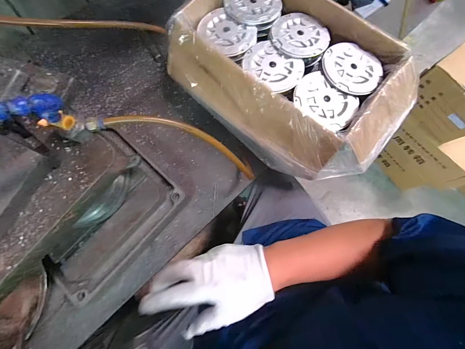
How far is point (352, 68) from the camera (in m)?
0.551
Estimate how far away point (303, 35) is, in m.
0.579
